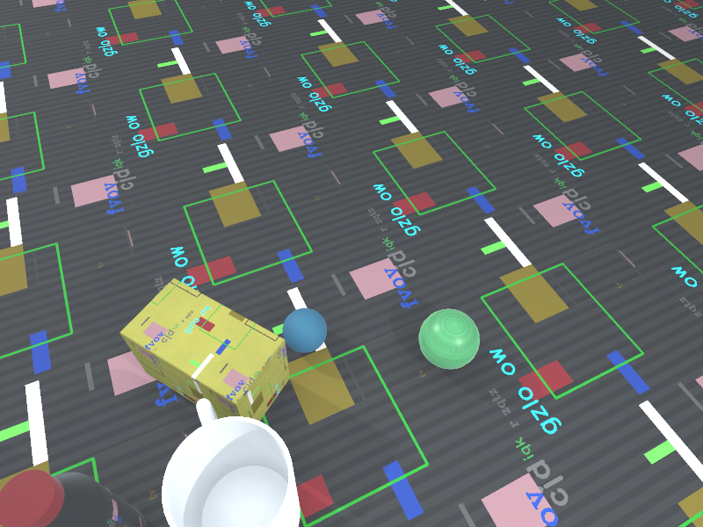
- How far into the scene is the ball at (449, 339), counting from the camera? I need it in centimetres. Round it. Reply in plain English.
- The ball at (449, 339) lies at roughly 44 centimetres from the camera.
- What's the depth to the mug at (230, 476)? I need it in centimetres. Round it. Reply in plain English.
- The mug at (230, 476) lies at roughly 41 centimetres from the camera.
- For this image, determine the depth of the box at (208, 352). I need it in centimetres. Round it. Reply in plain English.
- The distance between the lens and the box at (208, 352) is 40 centimetres.
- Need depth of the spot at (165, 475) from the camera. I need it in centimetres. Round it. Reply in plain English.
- The spot at (165, 475) lies at roughly 31 centimetres from the camera.
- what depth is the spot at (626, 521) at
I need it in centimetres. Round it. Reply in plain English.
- The spot at (626, 521) has a depth from the camera of 41 centimetres.
